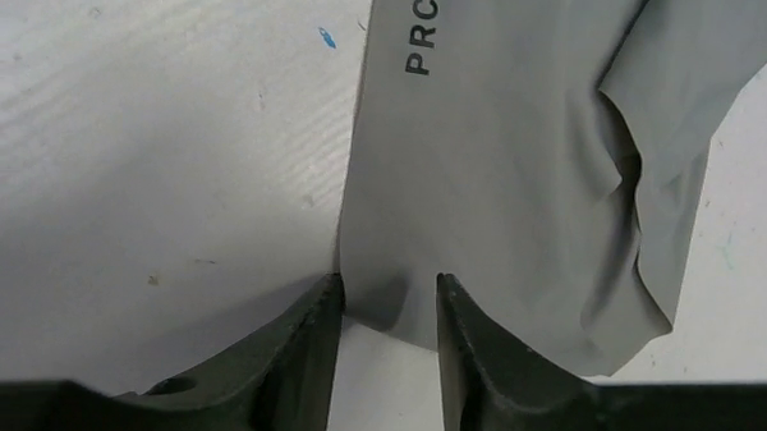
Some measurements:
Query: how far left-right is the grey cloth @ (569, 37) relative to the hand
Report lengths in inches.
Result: Right by 2.5 in.
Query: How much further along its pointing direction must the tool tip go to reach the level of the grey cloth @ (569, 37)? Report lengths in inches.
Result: Roughly 3.1 in.
